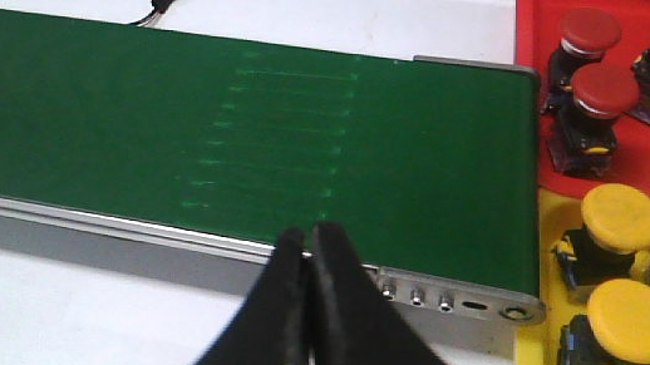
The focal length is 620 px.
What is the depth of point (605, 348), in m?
0.279
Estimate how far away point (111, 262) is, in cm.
39.9
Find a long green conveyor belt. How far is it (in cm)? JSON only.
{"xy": [235, 138], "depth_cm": 37.0}
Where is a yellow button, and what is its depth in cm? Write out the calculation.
Pixel: (633, 321)
Opposite edges: (633, 281), (633, 361)
Apparent span = 361 - 281 = 80 px
Actual span ~ 3.6 cm
Depth = focal length * actual span / apparent span = 620 * 3.6 / 80 = 27.9 cm
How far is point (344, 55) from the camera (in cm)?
40.9
